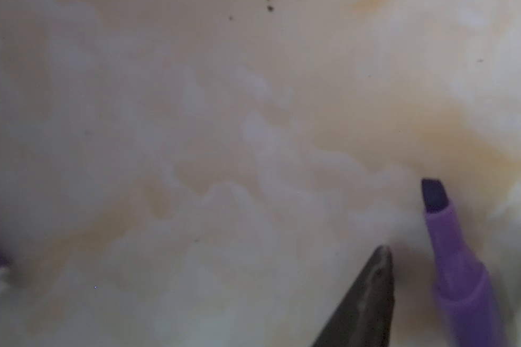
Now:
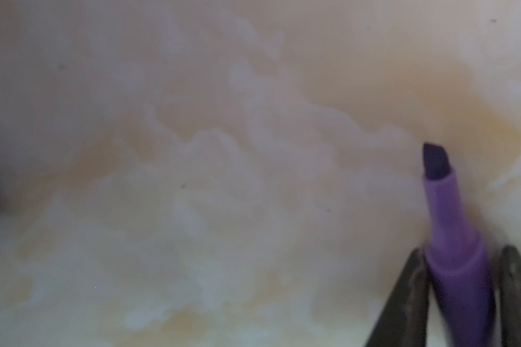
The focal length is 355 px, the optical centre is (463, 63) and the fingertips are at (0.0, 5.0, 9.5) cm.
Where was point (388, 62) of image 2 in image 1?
[388, 105]
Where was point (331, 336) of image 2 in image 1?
out of view
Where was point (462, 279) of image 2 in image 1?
[468, 309]
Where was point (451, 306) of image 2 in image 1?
[458, 337]
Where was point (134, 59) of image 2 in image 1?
[155, 120]
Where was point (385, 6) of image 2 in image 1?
[383, 55]
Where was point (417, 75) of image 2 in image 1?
[415, 115]
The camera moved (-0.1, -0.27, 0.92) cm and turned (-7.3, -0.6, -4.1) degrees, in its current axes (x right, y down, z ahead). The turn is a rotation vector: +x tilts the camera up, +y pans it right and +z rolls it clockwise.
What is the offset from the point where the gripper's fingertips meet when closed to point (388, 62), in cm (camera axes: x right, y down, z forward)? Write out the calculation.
Same point in image 1: (388, 105)
Lens distortion: small
Without the rotation = (388, 105) rotated by (7.3, 0.6, 4.1) degrees = (391, 54)
Shift in y = 54 - 62 = -8 px, too small to triangulate
Depth by eye ≈ 8.1 cm
Right of the camera = (x - centre x) × depth / focal length = (388 - 463) × 8.1 / 355 = -1.7 cm
Down from the camera = (y - centre y) × depth / focal length = (62 - 63) × 8.1 / 355 = 0.0 cm
From the fingertips = (right, down, depth) - fingertips = (-1.7, 0.0, 8.1) - (0.0, 5.0, 9.5) = (-1.7, -5.0, -1.4) cm
Would the fingertips close on that exact spot? no
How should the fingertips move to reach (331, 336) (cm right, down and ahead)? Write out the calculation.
Same point in image 1: out of view, so can't triangulate
Depth by eye ≈ 10.1 cm
Right of the camera ≈ -3.8 cm
Down from the camera ≈ 7.3 cm
From the fingertips = (right, down, depth) - fingertips = (-3.8, 7.3, 10.1) - (0.0, 5.0, 9.5) = (-3.8, 2.3, 0.6) cm
Would the fingertips close on that exact spot? no
